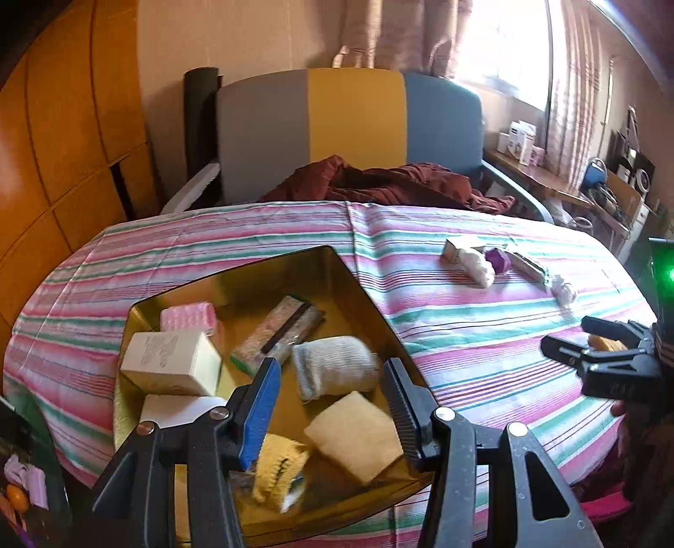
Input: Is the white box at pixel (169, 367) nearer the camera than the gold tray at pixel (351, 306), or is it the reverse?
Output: The white box.
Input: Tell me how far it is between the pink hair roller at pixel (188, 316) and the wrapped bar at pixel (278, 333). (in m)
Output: Roughly 0.111 m.
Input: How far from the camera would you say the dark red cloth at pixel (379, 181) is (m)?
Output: Roughly 0.611 m.
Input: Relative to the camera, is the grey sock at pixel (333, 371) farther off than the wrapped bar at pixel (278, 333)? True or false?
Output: False.
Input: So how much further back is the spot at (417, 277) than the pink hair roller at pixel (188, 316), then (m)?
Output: Roughly 0.086 m.
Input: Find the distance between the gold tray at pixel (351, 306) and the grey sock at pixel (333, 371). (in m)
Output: Roughly 0.101 m.
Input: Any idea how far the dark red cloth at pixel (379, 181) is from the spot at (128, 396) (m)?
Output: Roughly 0.664 m.
